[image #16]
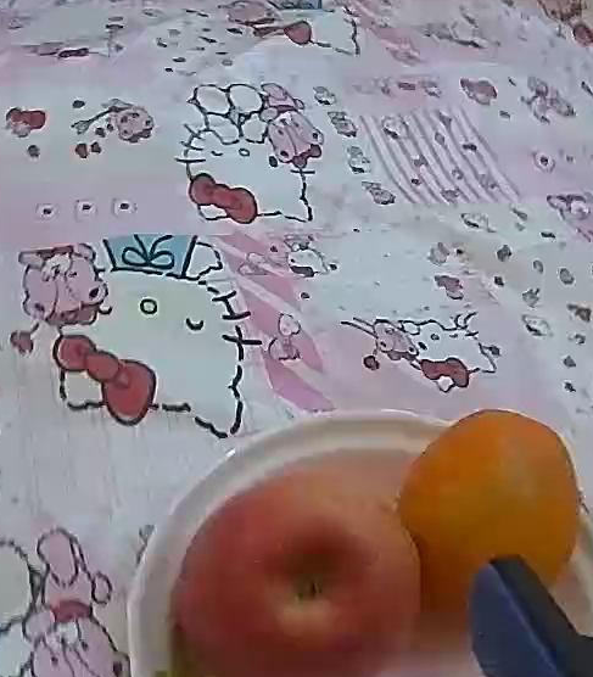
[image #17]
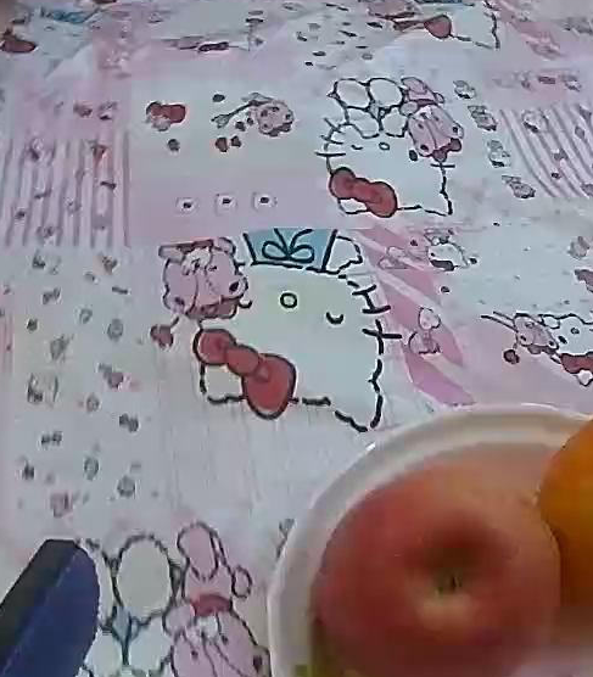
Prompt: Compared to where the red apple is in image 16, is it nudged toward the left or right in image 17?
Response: right

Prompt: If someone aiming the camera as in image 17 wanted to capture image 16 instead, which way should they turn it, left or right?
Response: right

